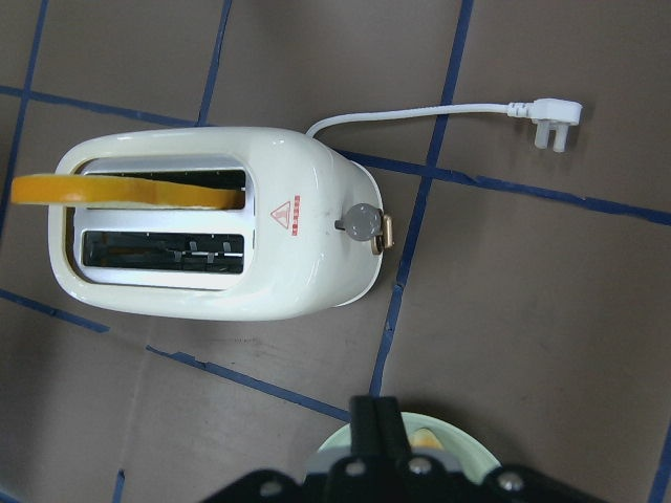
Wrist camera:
[request] Let me know whether the surface at (203, 93) is farther from the camera than 900 mm.
[reply] no
[request] Let me know whether the surface at (431, 104) is farther from the camera than 800 mm.
[reply] no
[request] Let me know whether the surface at (275, 408) is farther from the camera than 1000 mm.
[reply] no
[request] Let me know whether the surface at (238, 119) is farther from the camera than 700 mm.
[reply] no
[request] Let me know whether the surface at (67, 159) is farther from the camera than 700 mm.
[reply] no
[request] Let me know whether the surface at (446, 471) is farther from the camera than 250 mm.
[reply] no
[request] How far is the surface at (330, 55) from where the picture was taken?
[reply] It's 453 mm away.
[request] Determine the distance from the surface at (330, 55) to the surface at (67, 159).
[reply] Best guess: 246 mm.
